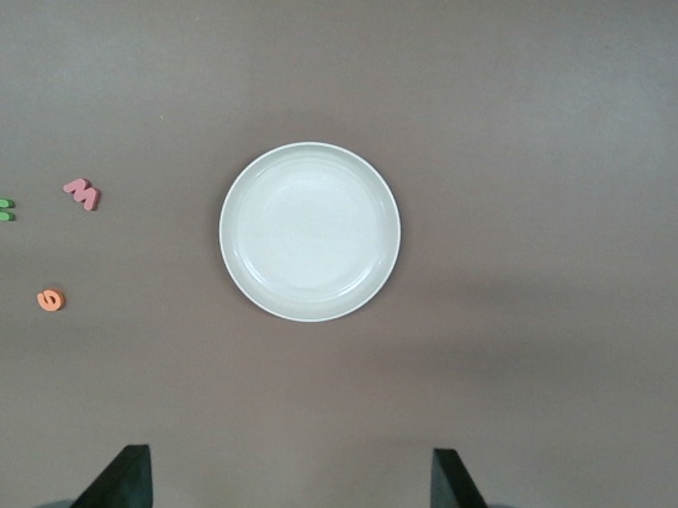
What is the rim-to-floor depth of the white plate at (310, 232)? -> 1.7 cm
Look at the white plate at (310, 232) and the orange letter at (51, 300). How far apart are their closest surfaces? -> 20.1 cm
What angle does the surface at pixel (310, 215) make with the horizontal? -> 1 degree
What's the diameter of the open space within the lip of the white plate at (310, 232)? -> 18.6 cm
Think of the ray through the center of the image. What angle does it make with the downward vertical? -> 12 degrees
